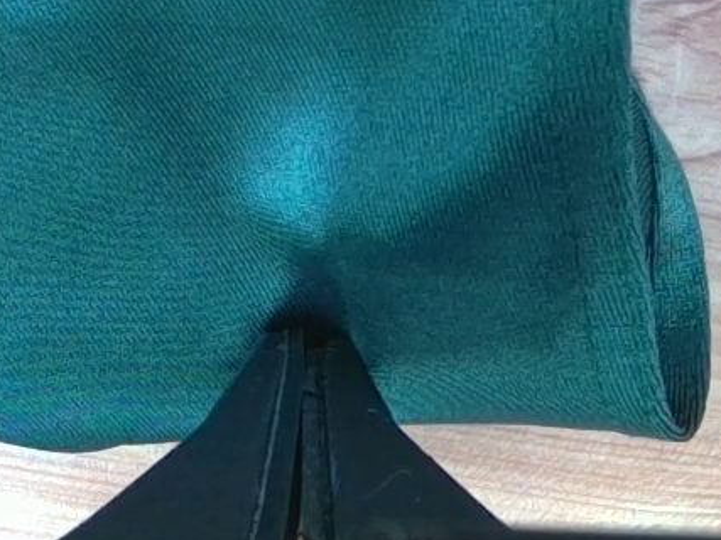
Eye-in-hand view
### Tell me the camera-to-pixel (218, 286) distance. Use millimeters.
146 millimeters

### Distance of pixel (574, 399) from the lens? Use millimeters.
152 millimeters

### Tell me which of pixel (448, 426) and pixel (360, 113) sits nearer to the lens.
pixel (360, 113)

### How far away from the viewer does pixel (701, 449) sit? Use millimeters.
165 millimeters

